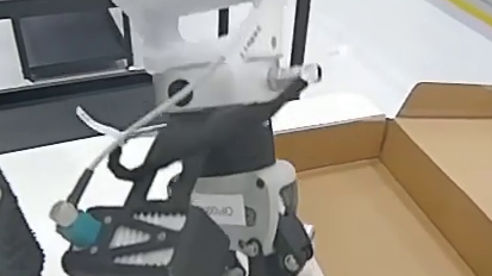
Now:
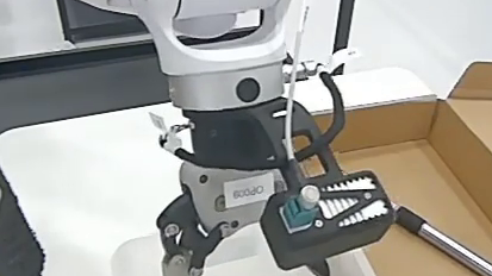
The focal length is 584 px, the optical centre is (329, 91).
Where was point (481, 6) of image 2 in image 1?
[436, 37]
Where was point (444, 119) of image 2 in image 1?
[394, 137]
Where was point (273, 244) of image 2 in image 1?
moved
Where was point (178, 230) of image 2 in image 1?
moved
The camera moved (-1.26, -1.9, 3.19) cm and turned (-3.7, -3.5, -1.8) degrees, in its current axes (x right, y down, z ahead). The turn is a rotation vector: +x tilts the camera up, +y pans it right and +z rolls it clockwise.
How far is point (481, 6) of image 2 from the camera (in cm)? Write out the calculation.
Same point in image 1: (436, 37)
Lens distortion: small
Corrected for the turn = (436, 37) rotated by (3.7, 3.5, 1.8) degrees = (477, 2)
Disparity in x = 477 - 481 = -4 px, too small to triangulate
Depth ≈ 217.2 cm
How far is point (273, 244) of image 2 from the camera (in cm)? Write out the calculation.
Same point in image 1: it moved, so can't triangulate
Depth ≈ 30.0 cm
